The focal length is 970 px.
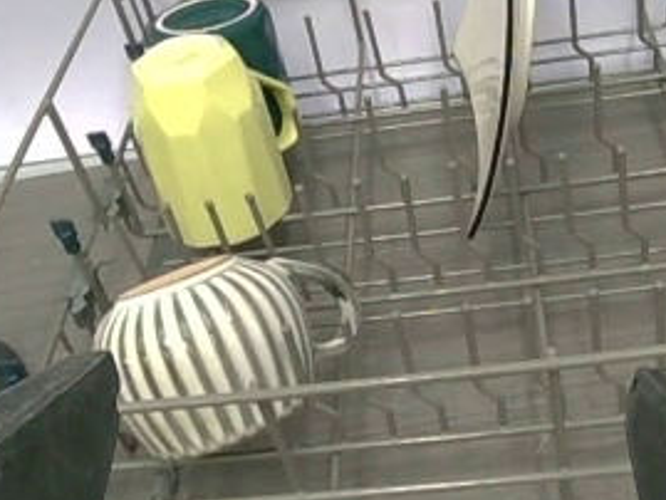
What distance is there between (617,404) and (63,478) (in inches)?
16.49

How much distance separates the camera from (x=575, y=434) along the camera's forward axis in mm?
501

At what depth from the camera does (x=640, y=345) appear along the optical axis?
0.528 metres

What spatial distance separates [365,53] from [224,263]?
35.4 cm

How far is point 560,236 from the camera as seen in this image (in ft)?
1.983

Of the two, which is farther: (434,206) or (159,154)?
(434,206)

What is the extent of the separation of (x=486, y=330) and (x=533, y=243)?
68 millimetres

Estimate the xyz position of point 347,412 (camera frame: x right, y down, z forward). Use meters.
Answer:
(0.009, 0.091, 0.540)

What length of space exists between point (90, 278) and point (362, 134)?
0.260m

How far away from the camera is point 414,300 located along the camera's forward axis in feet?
1.927

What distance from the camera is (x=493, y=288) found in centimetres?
57.1

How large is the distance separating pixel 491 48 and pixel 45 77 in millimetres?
404

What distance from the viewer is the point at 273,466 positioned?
52.7cm

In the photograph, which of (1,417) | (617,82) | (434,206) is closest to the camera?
(1,417)

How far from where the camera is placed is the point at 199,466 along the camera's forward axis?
537 mm

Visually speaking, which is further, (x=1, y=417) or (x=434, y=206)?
(x=434, y=206)

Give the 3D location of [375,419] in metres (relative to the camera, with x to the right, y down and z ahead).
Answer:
(0.024, 0.094, 0.534)

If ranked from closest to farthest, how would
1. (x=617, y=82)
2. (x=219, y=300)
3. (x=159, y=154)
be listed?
(x=219, y=300) < (x=159, y=154) < (x=617, y=82)

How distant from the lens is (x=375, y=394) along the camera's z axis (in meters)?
0.545

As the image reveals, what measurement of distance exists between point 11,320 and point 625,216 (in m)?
0.405

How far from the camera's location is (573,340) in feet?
1.771

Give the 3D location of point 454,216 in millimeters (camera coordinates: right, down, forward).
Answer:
(80, -22, 636)
